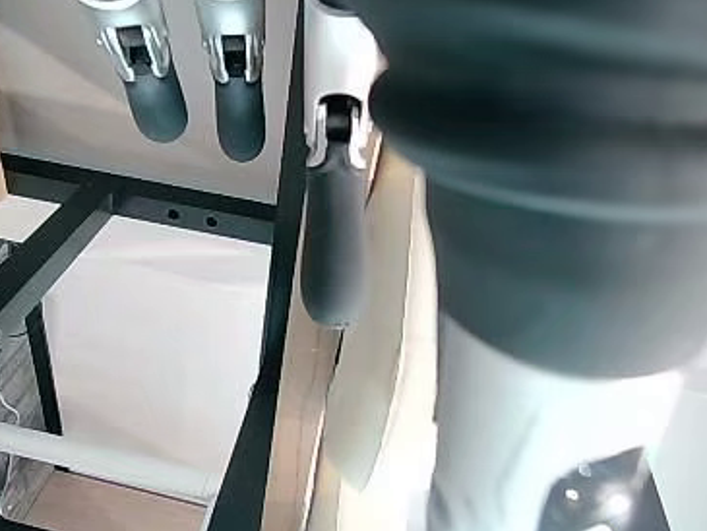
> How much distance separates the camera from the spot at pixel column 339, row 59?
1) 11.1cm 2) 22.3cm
1
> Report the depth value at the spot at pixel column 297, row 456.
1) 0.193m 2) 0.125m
1
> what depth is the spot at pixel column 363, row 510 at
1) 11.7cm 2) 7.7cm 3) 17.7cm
3
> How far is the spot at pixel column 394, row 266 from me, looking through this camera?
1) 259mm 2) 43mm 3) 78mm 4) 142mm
4
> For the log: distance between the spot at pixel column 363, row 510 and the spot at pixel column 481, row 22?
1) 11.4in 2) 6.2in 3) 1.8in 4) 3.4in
2
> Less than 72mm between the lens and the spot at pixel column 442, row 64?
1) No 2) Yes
2
